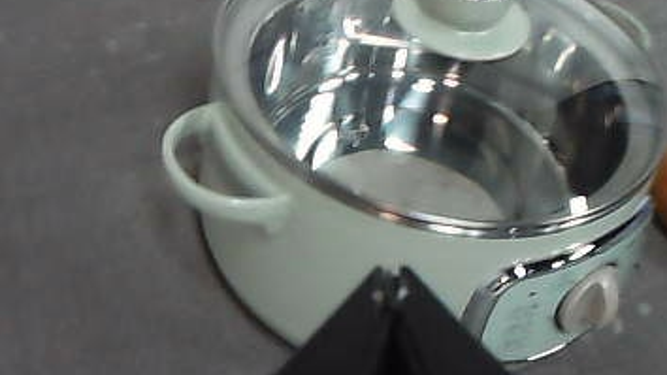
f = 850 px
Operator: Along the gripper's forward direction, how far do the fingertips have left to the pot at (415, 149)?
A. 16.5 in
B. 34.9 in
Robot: A
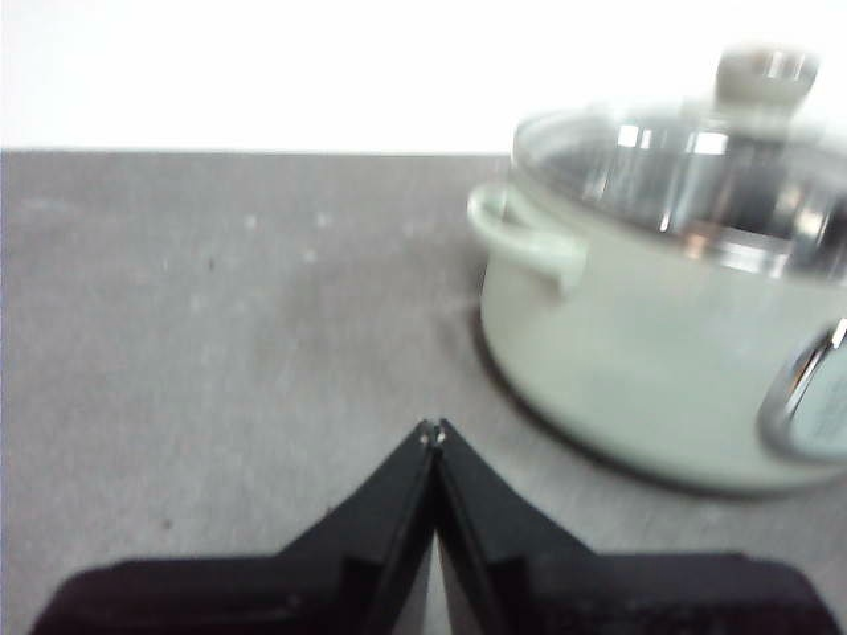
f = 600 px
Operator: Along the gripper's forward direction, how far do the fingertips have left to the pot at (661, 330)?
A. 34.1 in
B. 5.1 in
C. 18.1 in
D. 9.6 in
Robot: B
